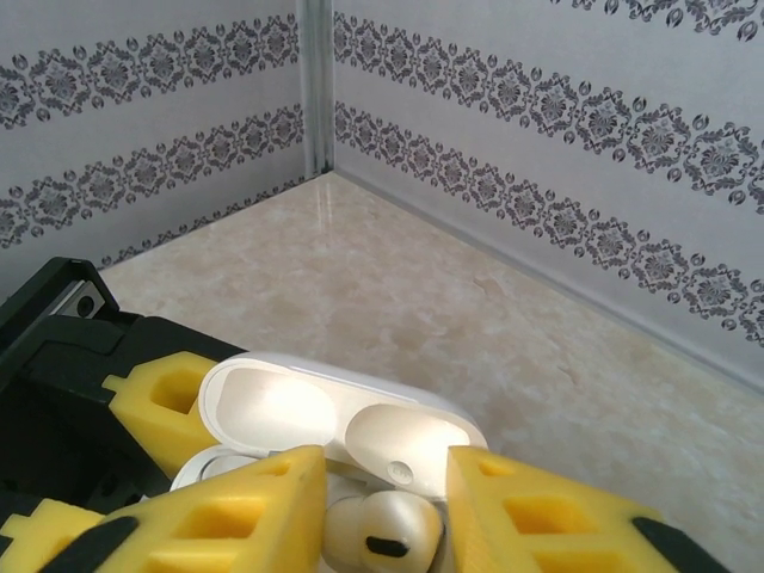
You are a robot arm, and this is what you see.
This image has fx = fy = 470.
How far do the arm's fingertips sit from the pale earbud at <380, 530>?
My estimate: 1.2 cm.
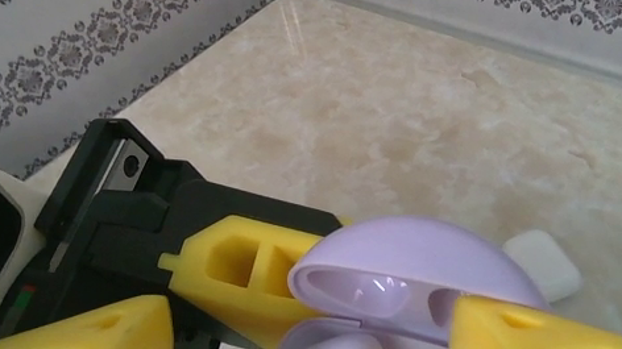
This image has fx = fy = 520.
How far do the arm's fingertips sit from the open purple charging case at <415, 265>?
My estimate: 2.2 cm.
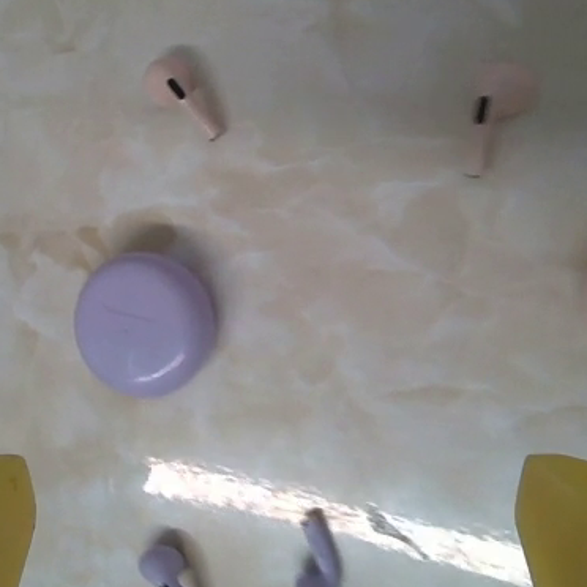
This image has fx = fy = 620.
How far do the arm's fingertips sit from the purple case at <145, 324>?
My estimate: 11.5 cm.
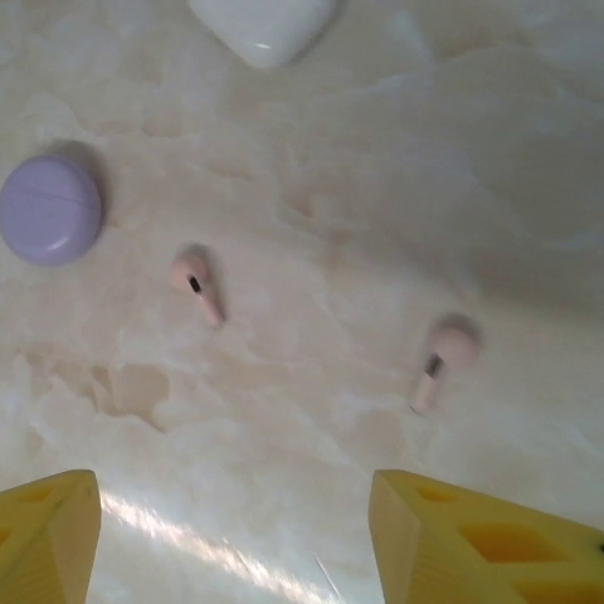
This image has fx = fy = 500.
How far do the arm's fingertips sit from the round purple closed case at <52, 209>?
My estimate: 16.3 cm.
